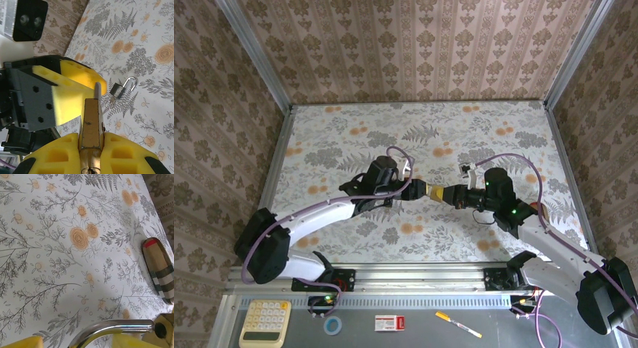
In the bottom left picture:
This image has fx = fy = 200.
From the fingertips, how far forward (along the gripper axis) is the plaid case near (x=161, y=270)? 32.5 cm
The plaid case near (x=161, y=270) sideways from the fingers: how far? 18.7 cm right
